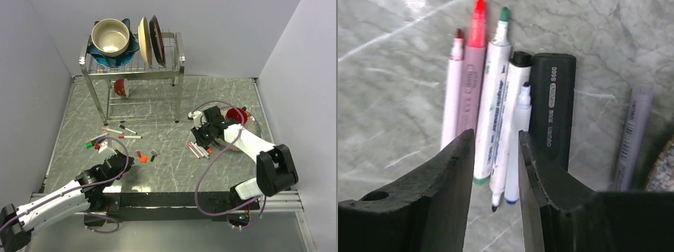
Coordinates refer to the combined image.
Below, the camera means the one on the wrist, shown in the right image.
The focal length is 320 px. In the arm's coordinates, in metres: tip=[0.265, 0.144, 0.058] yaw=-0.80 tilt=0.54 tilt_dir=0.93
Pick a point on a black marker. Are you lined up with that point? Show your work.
Black marker: at (553, 108)
Where the gripper would land: (503, 108)
Gap right in the picture: about 0.028 m
Gap up in the picture: about 0.002 m
Picture right, in the arm's axes = (cos(yaw), sin(yaw)) = (cos(-0.80), sin(-0.80)) = (0.697, -0.717)
Picture up, in the arm's axes = (-sin(yaw), cos(yaw)) = (0.717, 0.697)
Move = gap right * picture right + gap up * picture up = 0.028 * (0.697, -0.717) + 0.002 * (0.717, 0.697) = (0.021, -0.019) m
New position = tip + move = (0.265, 0.144) + (0.021, -0.019) = (0.286, 0.125) m
Distance to move = sqrt(0.021^2 + (-0.019)^2) = 0.028 m
Lined up (within 0.02 m)? 0.028 >= 0.02, so no
